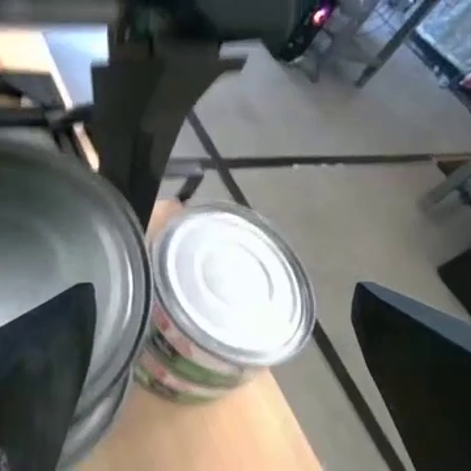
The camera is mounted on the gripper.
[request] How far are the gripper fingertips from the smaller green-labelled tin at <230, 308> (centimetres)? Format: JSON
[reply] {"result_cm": 8.3}
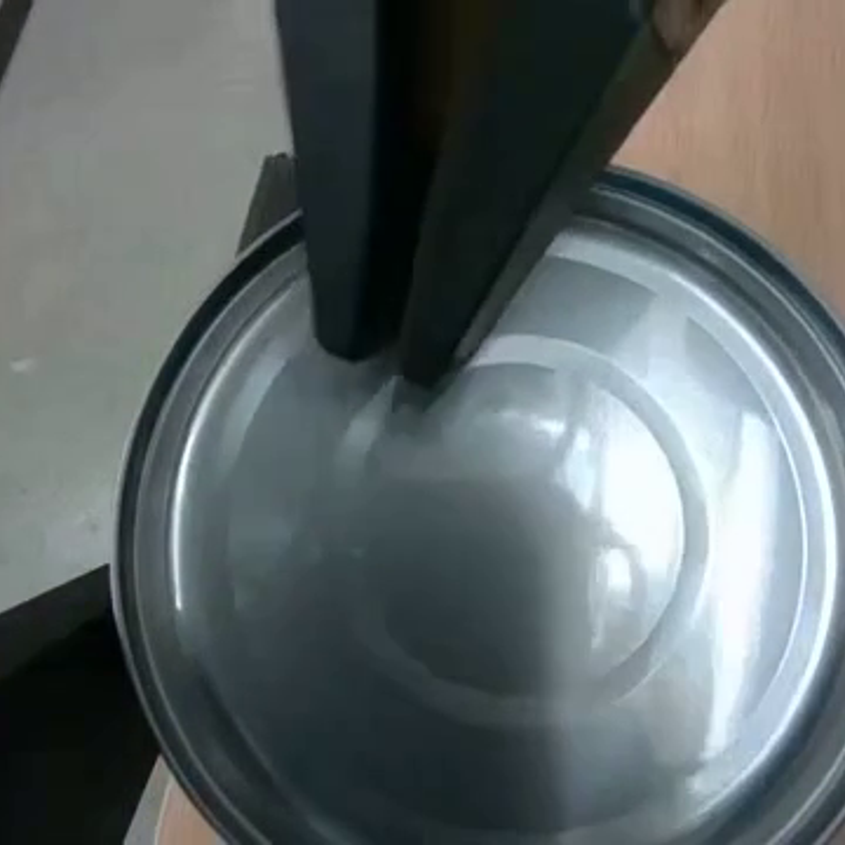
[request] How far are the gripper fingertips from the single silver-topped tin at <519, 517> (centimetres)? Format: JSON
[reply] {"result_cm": 3.0}
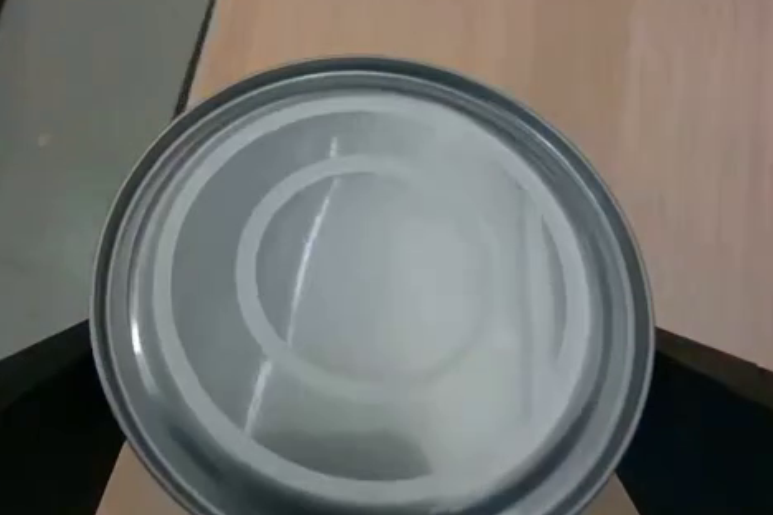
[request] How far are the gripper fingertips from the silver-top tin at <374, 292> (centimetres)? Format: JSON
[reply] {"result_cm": 2.8}
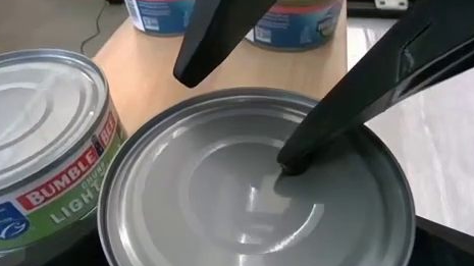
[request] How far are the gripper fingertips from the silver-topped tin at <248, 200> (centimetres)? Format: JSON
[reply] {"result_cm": 1.4}
